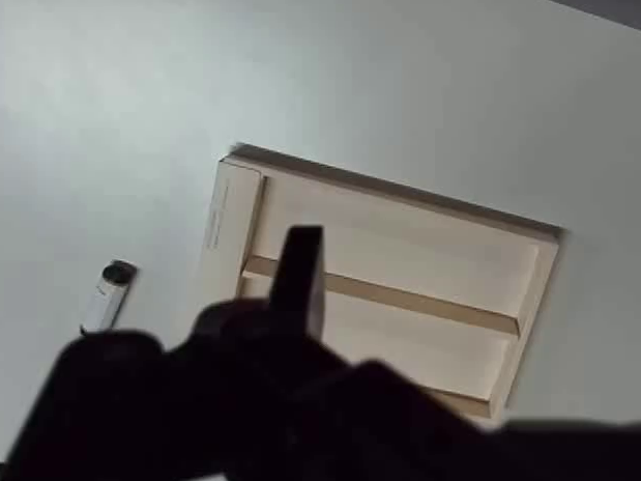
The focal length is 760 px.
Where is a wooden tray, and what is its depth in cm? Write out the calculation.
Position in the image: (438, 264)
Opposite edges: (205, 239), (531, 326)
Span in pixels = √((531 - 205)² + (326 - 239)²) = 337 px
Actual span ≈ 29.2 cm
Depth = focal length · actual span / span in pixels = 760 · 29.2 / 337 = 65.9 cm
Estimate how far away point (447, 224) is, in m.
0.643
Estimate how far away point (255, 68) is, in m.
0.609
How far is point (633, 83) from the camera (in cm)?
61.6
